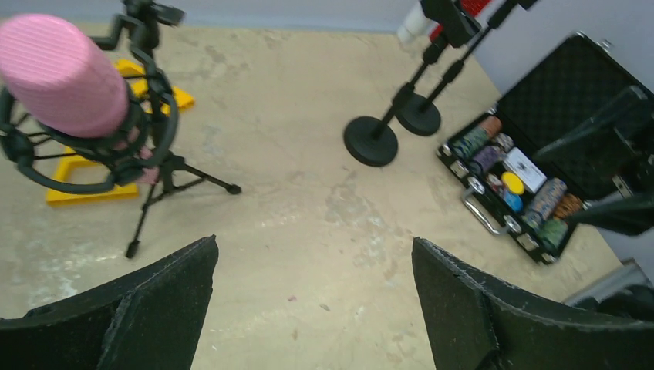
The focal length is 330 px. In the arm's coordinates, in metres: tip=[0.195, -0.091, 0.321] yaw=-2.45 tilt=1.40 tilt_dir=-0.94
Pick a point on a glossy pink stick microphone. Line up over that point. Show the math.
Glossy pink stick microphone: at (64, 81)
Where the gripper would land: (240, 334)
Gap right in the image ≈ -0.116 m
Gap up in the image ≈ 0.057 m
Image right, in the arm's axes = (cos(yaw), sin(yaw)) = (cos(-2.45), sin(-2.45)) = (-0.770, -0.638)
Image up, in the arm's axes = (-sin(yaw), cos(yaw)) = (0.638, -0.770)
Move = gap right × image right + gap up × image up = -0.116 × (-0.770, -0.638) + 0.057 × (0.638, -0.770) = (0.126, 0.030) m
New position = tip + move = (0.195, -0.091) + (0.126, 0.030) = (0.321, -0.061) m
Distance to move = √(0.126² + 0.030²) = 0.130 m
Lined up already (within 0.02 m)? 0.130 ≥ 0.02, so no
